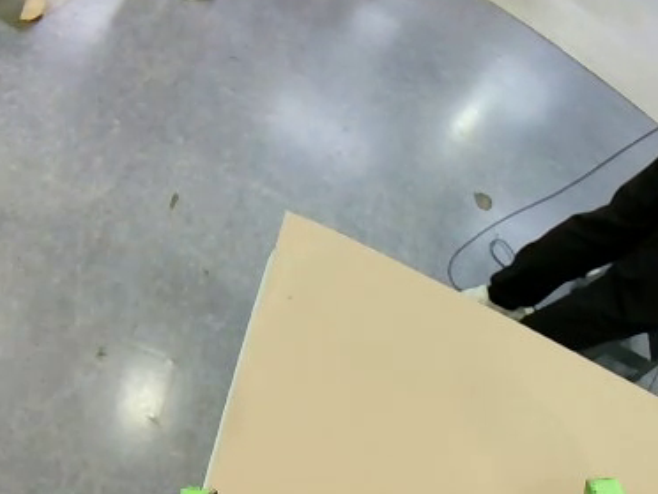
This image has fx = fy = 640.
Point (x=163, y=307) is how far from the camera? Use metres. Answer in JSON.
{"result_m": 1.38}
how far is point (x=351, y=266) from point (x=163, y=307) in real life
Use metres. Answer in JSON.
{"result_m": 0.91}
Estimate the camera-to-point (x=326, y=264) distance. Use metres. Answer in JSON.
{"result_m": 0.54}
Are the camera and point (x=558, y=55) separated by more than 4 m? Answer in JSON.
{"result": false}
